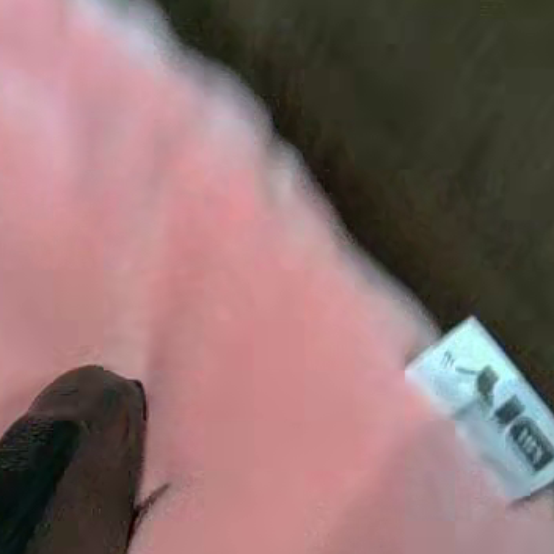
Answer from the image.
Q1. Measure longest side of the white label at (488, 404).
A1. around 0.030 m

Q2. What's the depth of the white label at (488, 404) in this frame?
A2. About 0.109 m from the camera.

